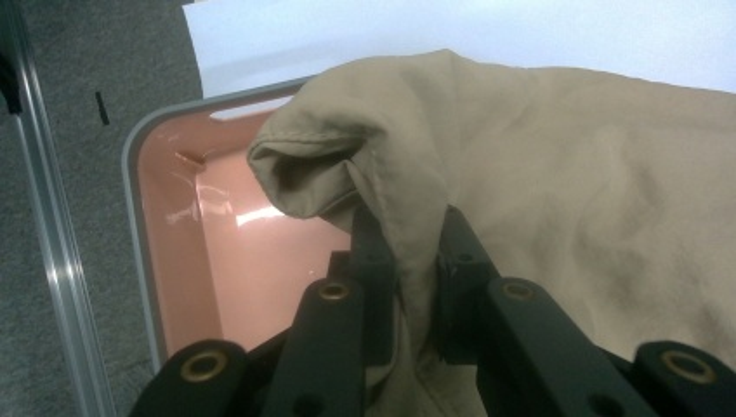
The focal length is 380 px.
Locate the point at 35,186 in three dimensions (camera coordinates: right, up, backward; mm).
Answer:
(-899, 60, -1009)

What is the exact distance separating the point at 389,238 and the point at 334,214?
0.153 feet

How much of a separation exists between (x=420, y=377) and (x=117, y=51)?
1.28 metres

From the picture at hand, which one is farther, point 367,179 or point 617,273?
point 617,273

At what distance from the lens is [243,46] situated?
1.142 feet

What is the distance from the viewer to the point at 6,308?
3.254ft

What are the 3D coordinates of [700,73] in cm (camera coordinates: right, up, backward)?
(31.1, 12.6, -35.0)

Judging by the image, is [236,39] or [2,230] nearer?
[236,39]

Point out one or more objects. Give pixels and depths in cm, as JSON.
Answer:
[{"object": "pink bin", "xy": [209, 261], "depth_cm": 33.3}]

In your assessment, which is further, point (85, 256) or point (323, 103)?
point (85, 256)

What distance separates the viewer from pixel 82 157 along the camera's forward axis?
102.4cm

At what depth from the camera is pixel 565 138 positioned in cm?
19.6

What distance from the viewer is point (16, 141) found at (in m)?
1.02

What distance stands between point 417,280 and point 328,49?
311 millimetres

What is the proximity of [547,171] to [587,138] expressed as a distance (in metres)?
0.03

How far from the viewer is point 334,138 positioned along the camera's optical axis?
0.311 feet

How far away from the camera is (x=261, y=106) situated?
0.945 ft

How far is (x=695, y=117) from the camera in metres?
0.21
